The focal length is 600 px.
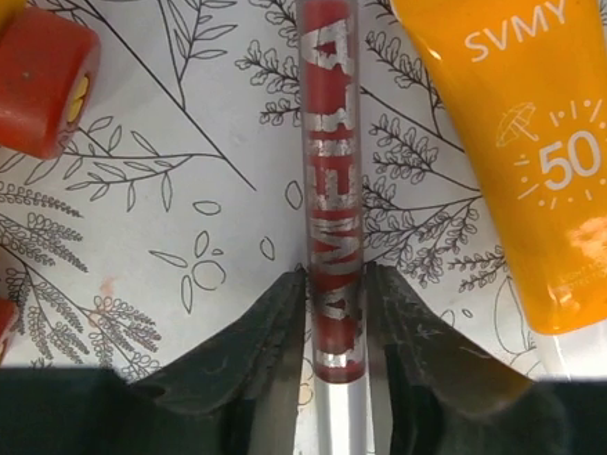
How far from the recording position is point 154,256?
14.6 centimetres

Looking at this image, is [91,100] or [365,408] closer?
[91,100]

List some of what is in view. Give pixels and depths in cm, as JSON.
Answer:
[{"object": "red lip gloss tube", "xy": [328, 140], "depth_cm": 12.5}, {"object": "orange sunscreen tube", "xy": [539, 154], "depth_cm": 12.6}]

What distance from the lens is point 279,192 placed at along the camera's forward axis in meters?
0.143

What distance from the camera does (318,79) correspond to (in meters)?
0.121

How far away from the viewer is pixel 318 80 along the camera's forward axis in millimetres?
121

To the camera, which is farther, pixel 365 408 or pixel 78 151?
pixel 365 408

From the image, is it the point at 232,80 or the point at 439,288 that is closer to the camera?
the point at 232,80

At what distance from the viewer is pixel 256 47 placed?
0.130 m

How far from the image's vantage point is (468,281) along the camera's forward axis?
157mm

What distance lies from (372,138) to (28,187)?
0.079m

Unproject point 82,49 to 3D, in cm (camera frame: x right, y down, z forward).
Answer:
(-4.0, -3.2, 10.9)

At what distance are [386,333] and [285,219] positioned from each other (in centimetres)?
5.7

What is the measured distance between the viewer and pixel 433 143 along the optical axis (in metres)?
0.141

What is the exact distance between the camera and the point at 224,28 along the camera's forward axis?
12.8cm

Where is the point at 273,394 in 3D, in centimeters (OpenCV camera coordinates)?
(-0.4, 2.1, 7.5)
